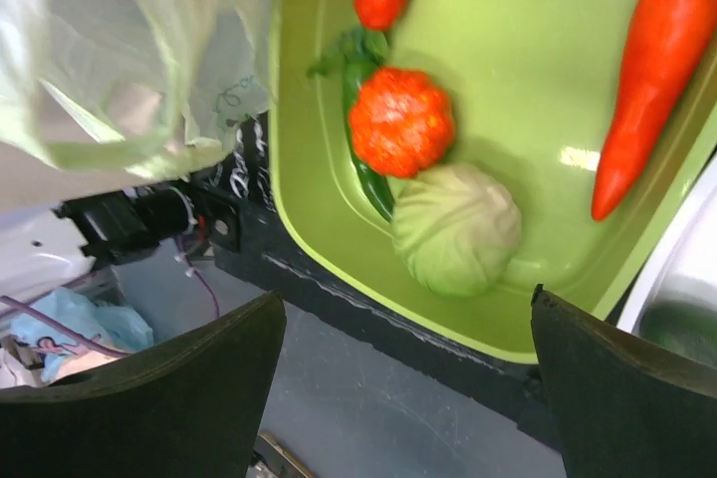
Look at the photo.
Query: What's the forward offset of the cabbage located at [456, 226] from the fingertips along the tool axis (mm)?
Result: 112
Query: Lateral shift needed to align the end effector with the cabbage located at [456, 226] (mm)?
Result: right by 33
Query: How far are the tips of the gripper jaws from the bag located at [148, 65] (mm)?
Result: 176
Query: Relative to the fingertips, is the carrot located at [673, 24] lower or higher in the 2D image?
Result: higher
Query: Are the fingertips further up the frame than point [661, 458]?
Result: yes
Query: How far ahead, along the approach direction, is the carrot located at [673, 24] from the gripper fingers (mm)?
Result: 150
